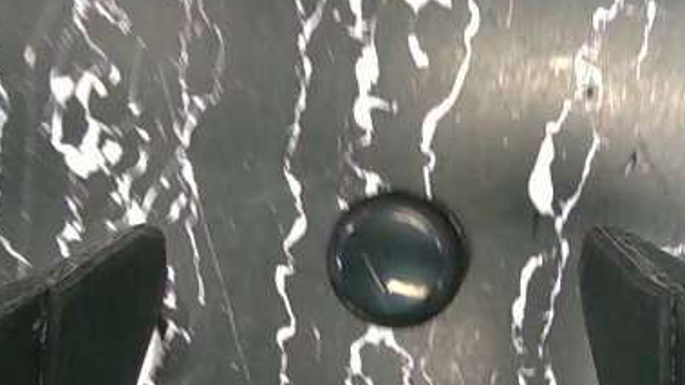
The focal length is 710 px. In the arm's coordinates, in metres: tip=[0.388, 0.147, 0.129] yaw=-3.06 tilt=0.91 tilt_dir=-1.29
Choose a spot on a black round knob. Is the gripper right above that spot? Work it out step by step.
Black round knob: pixel (398, 250)
Spot straight below the gripper: (446, 208)
Offset right in the picture ≈ -0.015 m
Offset up in the picture ≈ -0.014 m
Picture right, in the arm's axes = (cos(yaw), sin(yaw)) = (cos(-3.06), sin(-3.06)) = (-0.997, -0.082)
Picture up, in the arm's axes = (-sin(yaw), cos(yaw)) = (0.082, -0.997)
Move = offset right × picture right + offset up × picture up = -0.015 × (-0.997, -0.082) + (-0.014) × (0.082, -0.997) = (0.014, 0.015) m
Target = tip + move = (0.388, 0.147) + (0.014, 0.015) = (0.402, 0.162) m
Distance to move = √(0.014² + 0.015²) = 0.021 m
Lined up (within 0.02 m)? 0.021 ≥ 0.02, so no
